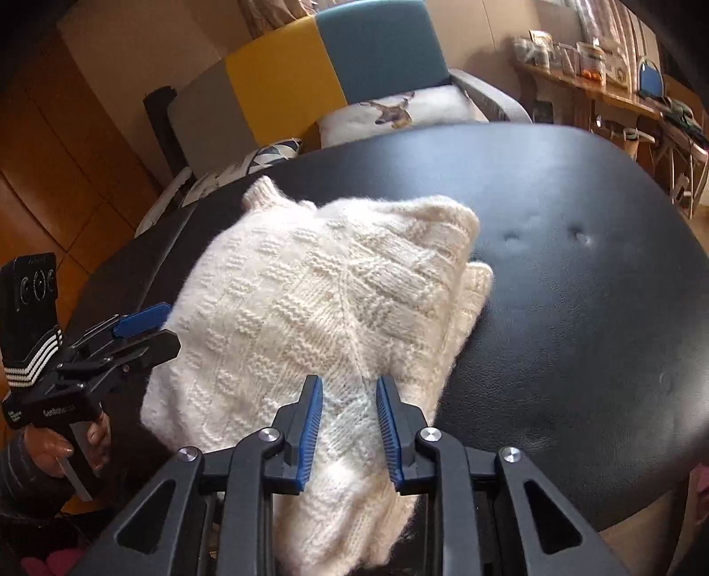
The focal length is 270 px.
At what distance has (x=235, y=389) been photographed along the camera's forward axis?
127mm

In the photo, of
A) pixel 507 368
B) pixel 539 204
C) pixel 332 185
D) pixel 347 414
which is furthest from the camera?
pixel 332 185

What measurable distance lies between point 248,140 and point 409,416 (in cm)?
111.5

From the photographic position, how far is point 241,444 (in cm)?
6.8

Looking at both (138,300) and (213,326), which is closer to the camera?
(213,326)

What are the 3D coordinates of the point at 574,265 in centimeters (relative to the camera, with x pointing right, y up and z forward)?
(19.0, 3.5, 16.8)

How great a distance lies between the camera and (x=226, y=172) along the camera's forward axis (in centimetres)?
79.0

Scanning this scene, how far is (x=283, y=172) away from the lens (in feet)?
1.407

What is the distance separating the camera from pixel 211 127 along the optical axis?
819 mm

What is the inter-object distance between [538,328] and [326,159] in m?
0.393

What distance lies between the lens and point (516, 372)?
0.149 metres

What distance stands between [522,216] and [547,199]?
0.166 feet

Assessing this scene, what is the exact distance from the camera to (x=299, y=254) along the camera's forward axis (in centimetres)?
15.2

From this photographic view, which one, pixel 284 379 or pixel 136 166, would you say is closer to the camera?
pixel 284 379

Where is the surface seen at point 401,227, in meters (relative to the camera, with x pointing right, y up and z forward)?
(0.029, 0.044, 0.142)

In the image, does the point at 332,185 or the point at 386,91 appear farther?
the point at 386,91

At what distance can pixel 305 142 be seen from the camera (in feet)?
2.805

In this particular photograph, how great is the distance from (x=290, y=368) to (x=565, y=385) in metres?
0.169

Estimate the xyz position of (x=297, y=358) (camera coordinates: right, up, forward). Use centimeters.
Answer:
(-2.4, -2.4, 12.3)

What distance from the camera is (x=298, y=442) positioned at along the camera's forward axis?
0.238 feet

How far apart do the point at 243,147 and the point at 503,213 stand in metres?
1.026

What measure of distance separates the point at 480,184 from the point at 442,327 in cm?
22.4

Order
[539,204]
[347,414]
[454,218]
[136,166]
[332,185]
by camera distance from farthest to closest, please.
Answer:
[136,166] > [332,185] > [539,204] > [454,218] > [347,414]
